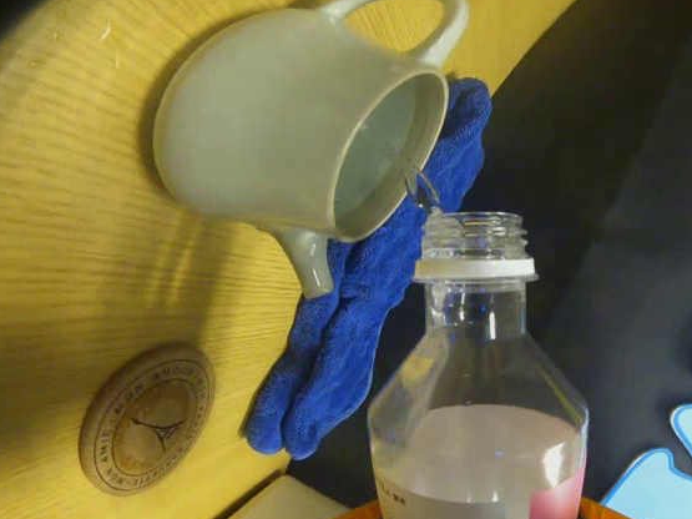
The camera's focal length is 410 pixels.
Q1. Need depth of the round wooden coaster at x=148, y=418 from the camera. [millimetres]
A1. Its depth is about 170 millimetres.

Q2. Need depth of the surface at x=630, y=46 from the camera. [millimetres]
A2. Its depth is about 370 millimetres.

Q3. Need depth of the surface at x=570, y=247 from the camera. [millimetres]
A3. Its depth is about 365 millimetres.

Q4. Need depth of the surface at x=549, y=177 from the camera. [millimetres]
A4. Its depth is about 386 millimetres.

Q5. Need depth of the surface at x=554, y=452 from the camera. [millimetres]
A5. Its depth is about 68 millimetres.

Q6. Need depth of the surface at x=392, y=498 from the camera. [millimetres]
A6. Its depth is about 81 millimetres.

